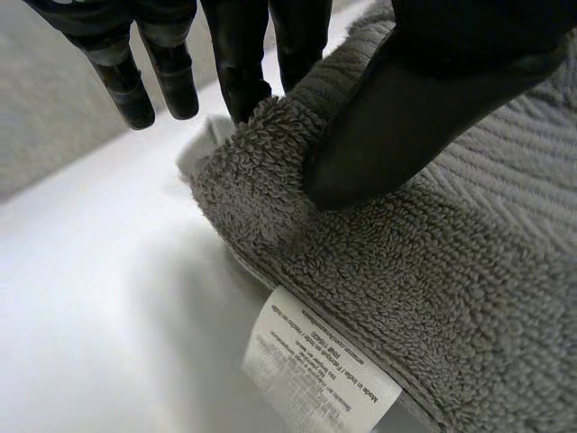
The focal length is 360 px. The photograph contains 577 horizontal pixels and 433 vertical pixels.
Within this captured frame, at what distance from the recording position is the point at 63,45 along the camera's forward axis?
49.8 centimetres

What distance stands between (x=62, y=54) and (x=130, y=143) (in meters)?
0.150

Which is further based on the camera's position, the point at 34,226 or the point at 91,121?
the point at 91,121

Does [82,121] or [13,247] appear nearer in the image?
[13,247]

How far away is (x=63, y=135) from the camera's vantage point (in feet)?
1.726

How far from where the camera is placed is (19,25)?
18.21 inches

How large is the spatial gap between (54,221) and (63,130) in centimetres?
18.5

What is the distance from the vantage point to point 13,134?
0.487 m

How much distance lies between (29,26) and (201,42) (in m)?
0.253

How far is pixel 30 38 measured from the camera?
1.551 feet

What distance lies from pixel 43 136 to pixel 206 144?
34.3cm

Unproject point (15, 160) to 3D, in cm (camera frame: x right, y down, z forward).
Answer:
(-38.7, -8.4, 49.6)

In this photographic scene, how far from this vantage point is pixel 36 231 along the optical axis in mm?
407

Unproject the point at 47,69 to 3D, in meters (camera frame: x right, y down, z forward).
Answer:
(-0.340, -0.212, 0.493)

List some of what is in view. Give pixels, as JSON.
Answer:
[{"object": "white care label", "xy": [315, 373]}]

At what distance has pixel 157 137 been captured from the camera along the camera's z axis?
20.25 inches

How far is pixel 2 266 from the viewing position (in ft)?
1.214
